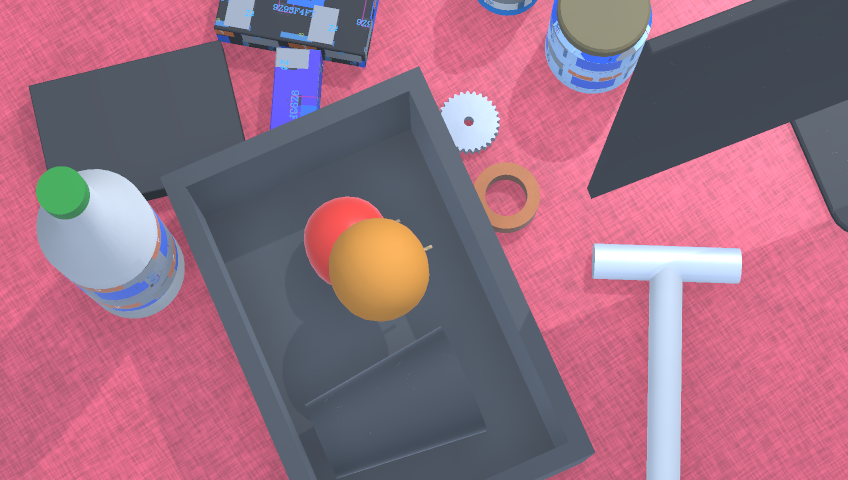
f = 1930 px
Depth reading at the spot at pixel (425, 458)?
Roughly 1.44 meters from the viewpoint.
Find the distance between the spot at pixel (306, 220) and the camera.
Around 1.47 meters.
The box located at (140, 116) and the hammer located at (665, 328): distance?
Around 0.43 meters, point to point.
